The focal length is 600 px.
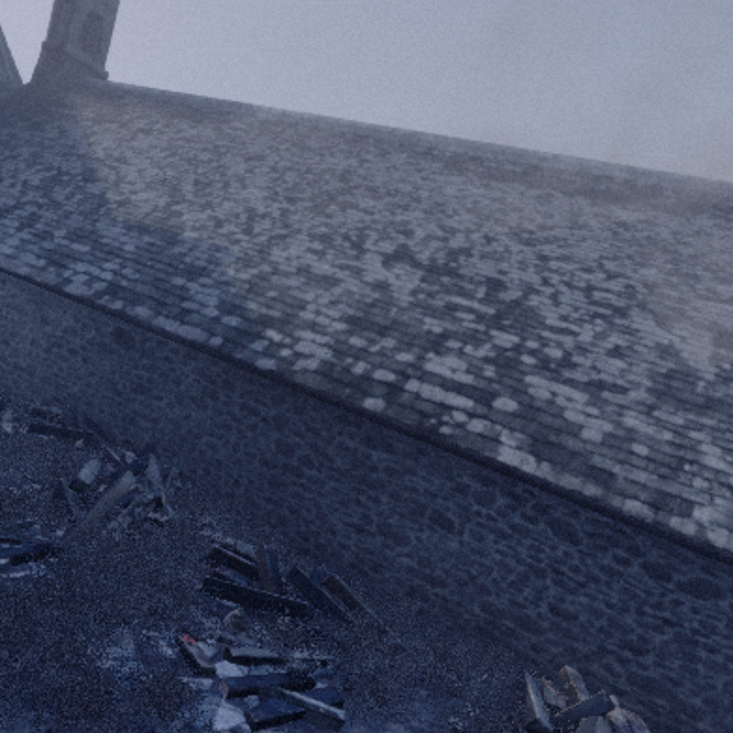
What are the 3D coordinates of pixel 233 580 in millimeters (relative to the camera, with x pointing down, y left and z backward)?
(2848, 1786, -7551)

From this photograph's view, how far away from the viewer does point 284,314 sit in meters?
11.1

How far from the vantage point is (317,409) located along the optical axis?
980 centimetres

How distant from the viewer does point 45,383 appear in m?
12.1

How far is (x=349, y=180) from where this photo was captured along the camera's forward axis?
49.0 ft

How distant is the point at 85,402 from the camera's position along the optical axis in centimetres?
1168

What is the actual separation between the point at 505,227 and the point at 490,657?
8.64 m

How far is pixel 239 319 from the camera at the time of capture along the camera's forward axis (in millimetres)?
10992

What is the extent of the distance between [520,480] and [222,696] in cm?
484

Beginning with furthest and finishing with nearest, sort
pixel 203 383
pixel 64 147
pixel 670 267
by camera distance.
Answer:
pixel 64 147, pixel 670 267, pixel 203 383

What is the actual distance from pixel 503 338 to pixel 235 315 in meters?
4.74

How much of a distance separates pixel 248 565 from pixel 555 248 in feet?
28.4

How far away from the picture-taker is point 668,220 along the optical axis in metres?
13.5

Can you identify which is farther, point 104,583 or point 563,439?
point 563,439

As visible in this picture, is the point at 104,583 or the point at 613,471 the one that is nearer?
the point at 104,583

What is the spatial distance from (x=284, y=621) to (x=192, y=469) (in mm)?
4390

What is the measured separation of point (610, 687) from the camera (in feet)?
26.3

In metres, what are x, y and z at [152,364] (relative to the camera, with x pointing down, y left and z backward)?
(-0.02, 4.13, -11.10)

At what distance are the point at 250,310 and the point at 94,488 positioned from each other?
4.35 m

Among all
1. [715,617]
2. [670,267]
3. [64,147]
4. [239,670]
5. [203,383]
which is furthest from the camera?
[64,147]

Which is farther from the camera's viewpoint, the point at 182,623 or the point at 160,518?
the point at 160,518

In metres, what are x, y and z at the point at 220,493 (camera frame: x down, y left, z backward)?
(2.31, 2.67, -10.37)

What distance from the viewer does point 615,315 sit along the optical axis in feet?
36.2
